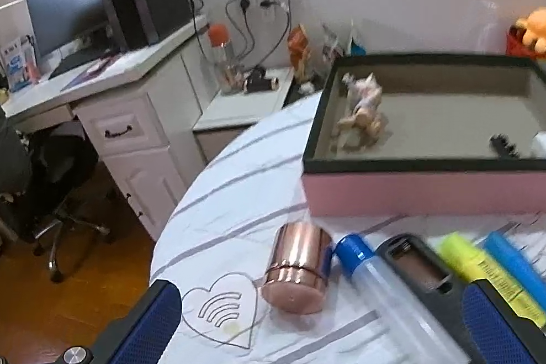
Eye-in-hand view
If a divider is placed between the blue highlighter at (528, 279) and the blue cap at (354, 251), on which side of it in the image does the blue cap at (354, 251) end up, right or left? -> Left
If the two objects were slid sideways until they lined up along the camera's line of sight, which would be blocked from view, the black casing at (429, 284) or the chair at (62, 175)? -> The chair
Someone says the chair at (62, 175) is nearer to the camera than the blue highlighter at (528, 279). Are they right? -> No
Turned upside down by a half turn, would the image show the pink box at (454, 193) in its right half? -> No
